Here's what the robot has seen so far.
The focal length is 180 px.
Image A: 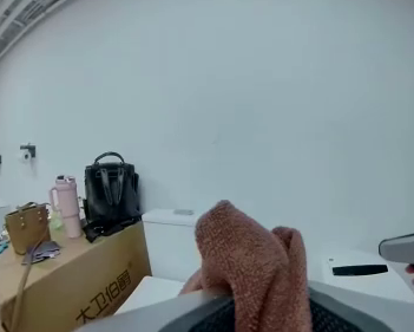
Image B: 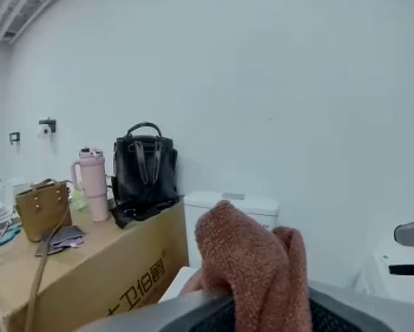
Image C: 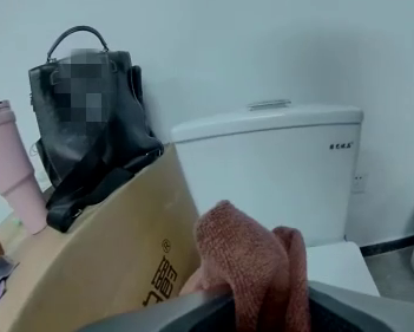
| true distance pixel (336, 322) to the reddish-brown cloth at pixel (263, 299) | 3.4 cm. |
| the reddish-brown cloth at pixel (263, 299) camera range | 6.3 cm. |
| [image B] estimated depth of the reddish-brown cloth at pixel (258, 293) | 6.3 cm. |
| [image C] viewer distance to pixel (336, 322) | 3.9 cm. |
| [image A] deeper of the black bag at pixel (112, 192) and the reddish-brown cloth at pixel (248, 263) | The black bag. |
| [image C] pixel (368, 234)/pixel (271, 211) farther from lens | Pixel (368, 234). |
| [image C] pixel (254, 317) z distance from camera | 6.1 cm. |
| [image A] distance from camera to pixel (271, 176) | 81.3 cm. |
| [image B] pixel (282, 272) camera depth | 7.0 cm. |
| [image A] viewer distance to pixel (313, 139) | 74.3 cm. |
